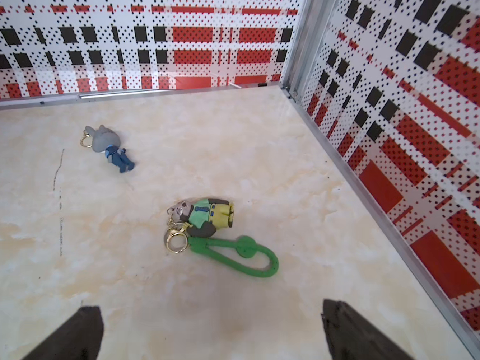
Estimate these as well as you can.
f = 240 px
Input: Give me a length estimate for the green strap.
(A) 7.7 cm
(B) 16.8 cm
(C) 24.9 cm
(D) 11.3 cm
Output: (A) 7.7 cm
Input: How much jaw opening does the green strap require?
(A) 5.0 cm
(B) 8.0 cm
(C) 3.2 cm
(D) 2.0 cm
Output: (C) 3.2 cm
Input: Need depth of the green keychain from the camera.
(A) 25.5 cm
(B) 43.2 cm
Output: (A) 25.5 cm
